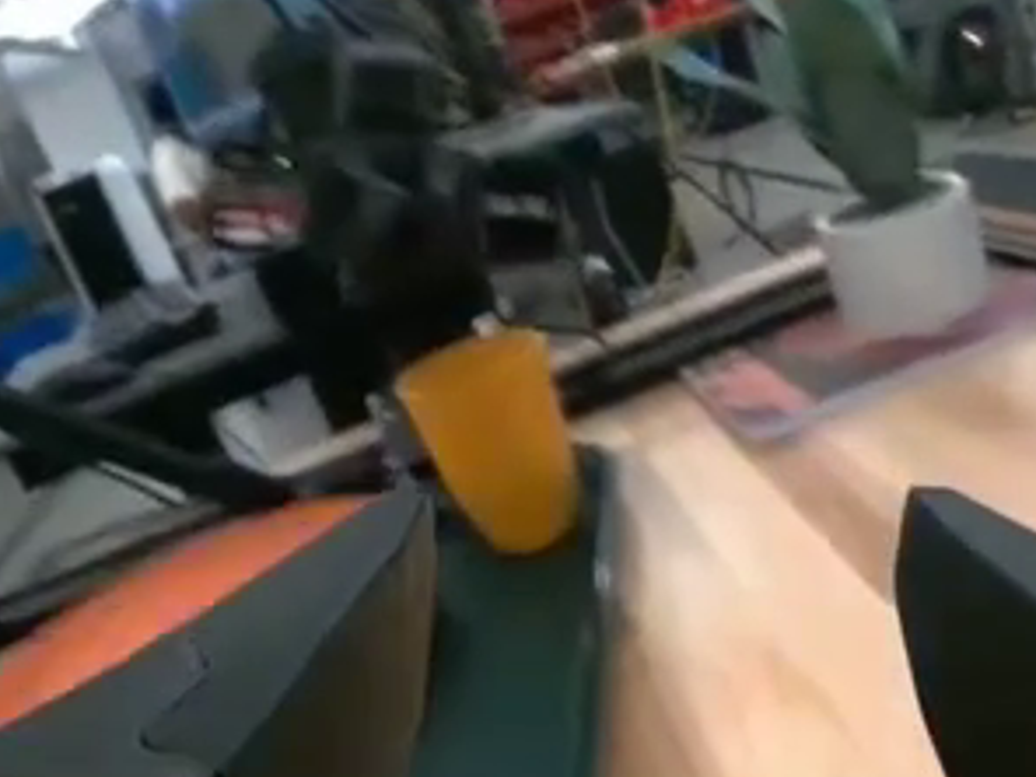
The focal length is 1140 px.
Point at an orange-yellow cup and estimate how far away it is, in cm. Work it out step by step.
Pixel: (474, 390)
Edge pixels: (459, 344), (557, 541)
Span in the image = √((557 − 459)² + (541 − 344)²) = 220 px
Actual span ≈ 11.8 cm
Depth = focal length × actual span / span in the image = 1140 × 11.8 / 220 = 61.1 cm
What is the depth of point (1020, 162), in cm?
412.5
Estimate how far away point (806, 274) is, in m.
0.864
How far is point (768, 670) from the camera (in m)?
0.441
